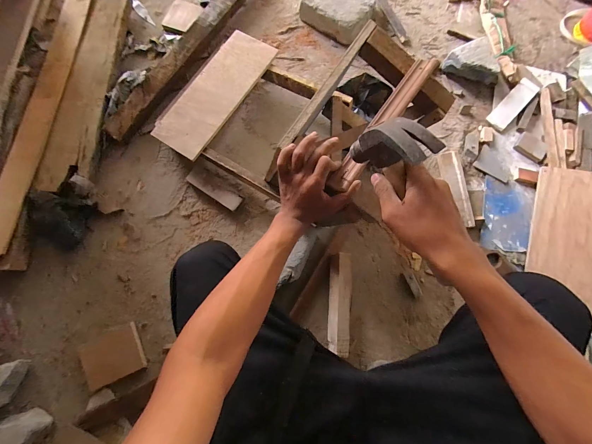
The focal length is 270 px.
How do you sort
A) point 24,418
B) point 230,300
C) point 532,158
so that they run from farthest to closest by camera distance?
point 532,158, point 24,418, point 230,300

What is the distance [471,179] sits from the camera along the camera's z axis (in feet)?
2.51

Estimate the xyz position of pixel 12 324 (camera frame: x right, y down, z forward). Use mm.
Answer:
(-698, 252, 657)

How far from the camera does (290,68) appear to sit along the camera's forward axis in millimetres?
846

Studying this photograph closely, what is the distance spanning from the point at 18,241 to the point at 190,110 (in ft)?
1.81

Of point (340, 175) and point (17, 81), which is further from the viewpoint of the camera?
point (17, 81)

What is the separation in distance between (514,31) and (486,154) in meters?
0.50

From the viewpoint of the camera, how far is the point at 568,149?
2.439 feet

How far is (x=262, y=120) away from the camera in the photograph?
821 millimetres

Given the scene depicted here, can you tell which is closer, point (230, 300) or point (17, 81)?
point (230, 300)

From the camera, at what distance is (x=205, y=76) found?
0.75 meters

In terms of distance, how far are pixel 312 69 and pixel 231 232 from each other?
0.58 metres

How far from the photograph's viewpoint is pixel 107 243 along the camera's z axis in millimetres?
707

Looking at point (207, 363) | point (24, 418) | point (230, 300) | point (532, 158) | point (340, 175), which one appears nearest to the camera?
point (207, 363)

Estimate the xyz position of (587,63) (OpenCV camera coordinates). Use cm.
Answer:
(88.1, -48.0, 80.9)

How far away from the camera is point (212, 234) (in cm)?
72.2

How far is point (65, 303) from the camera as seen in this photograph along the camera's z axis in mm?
690

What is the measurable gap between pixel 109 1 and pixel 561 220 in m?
1.45

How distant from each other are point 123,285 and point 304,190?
576 mm

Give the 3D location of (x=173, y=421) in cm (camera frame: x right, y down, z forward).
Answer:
(-10.0, 16.3, 21.9)

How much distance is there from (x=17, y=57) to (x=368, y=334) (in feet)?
4.34

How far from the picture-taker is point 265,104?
2.683 ft

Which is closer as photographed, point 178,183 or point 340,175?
point 340,175
